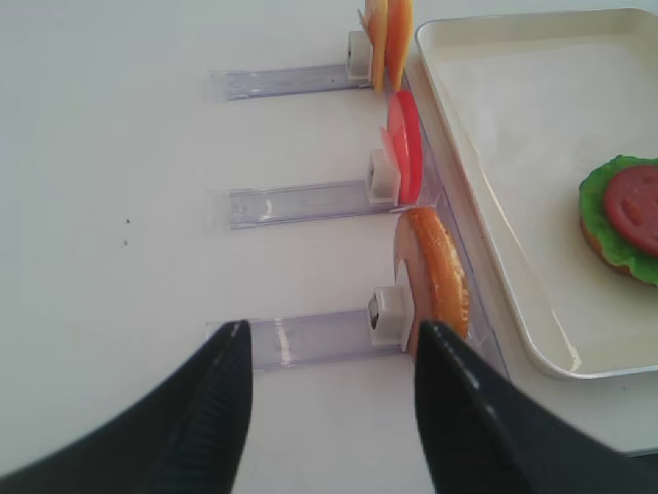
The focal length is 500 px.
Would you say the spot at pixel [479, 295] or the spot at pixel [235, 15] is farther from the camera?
The spot at pixel [235, 15] is farther.
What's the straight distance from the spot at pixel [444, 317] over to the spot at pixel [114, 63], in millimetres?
About 425 mm.
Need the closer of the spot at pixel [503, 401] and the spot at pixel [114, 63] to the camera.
The spot at pixel [503, 401].
